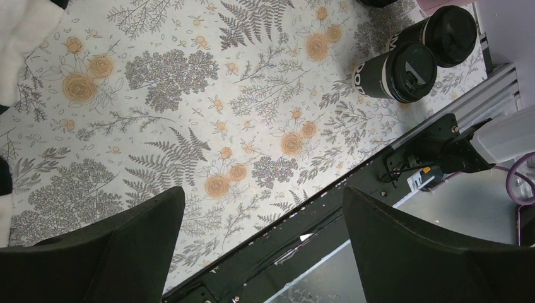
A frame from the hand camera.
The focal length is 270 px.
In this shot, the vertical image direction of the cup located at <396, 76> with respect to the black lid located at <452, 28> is down.
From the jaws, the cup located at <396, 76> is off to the right as seen in the photo.
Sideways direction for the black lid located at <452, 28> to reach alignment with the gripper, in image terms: left.
